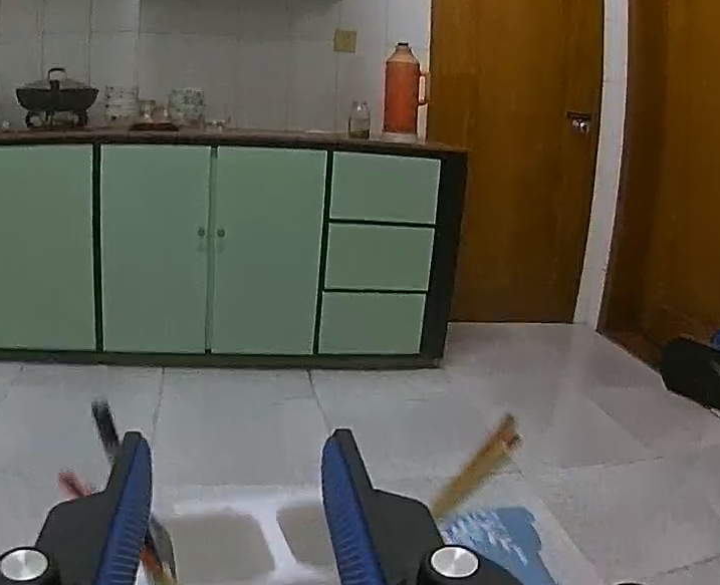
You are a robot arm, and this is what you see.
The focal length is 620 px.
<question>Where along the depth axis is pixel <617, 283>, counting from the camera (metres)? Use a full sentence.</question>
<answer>Pixel <617, 283> has a depth from the camera of 2.76 meters.</answer>
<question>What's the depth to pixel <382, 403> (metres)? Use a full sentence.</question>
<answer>From where the picture was taken, pixel <382, 403> is about 1.91 meters away.</answer>
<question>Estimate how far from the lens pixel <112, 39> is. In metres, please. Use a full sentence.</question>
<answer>In this image, the depth of pixel <112, 39> is roughly 2.09 meters.</answer>
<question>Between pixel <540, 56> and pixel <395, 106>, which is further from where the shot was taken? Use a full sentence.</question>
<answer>Between pixel <395, 106> and pixel <540, 56>, the one lying at greater depth is pixel <540, 56>.</answer>
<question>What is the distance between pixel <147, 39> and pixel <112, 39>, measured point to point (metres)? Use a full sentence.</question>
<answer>As the crow flies, pixel <147, 39> to pixel <112, 39> is 0.14 meters.</answer>
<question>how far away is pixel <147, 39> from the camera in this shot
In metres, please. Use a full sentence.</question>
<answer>Measured from the camera, pixel <147, 39> is 2.13 meters away.</answer>
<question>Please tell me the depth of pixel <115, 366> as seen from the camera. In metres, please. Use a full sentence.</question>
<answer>Pixel <115, 366> has a depth from the camera of 1.93 meters.</answer>
